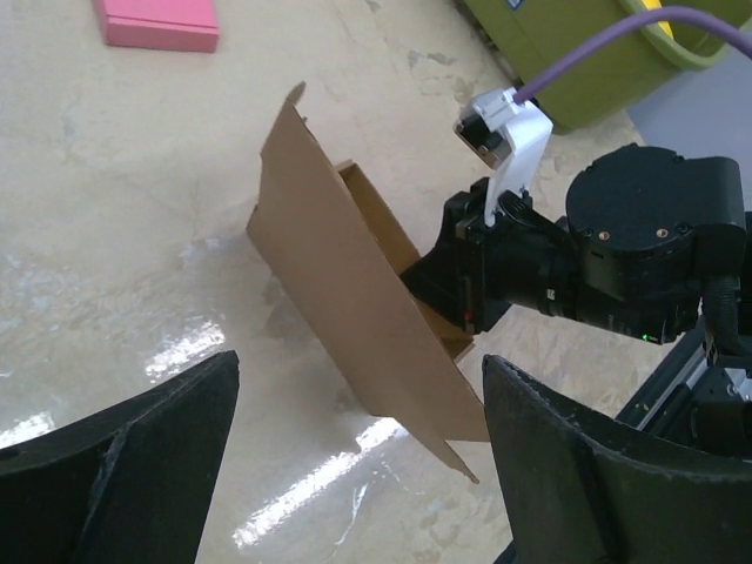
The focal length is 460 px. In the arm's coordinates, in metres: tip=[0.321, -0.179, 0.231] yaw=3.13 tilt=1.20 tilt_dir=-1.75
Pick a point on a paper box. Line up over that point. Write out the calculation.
Paper box: pixel (322, 226)
Going straight down, the gripper lands at: (250, 405)
Offset right in the picture ≈ 0.008 m
Offset up in the picture ≈ 0.084 m
Picture right, in the arm's axes = (cos(yaw), sin(yaw)) = (cos(3.13), sin(3.13)) = (-1.000, 0.012)
Picture up, in the arm's axes = (-sin(yaw), cos(yaw)) = (-0.012, -1.000)
Move = offset right × picture right + offset up × picture up = 0.008 × (-1.000, 0.012) + 0.084 × (-0.012, -1.000) = (-0.009, -0.084) m
New position = tip + move = (0.321, -0.179) + (-0.009, -0.084) = (0.312, -0.263) m
Distance to move = √((-0.009)² + (-0.084)²) = 0.084 m
Already lined up (within 0.02 m)? 0.084 ≥ 0.02, so no
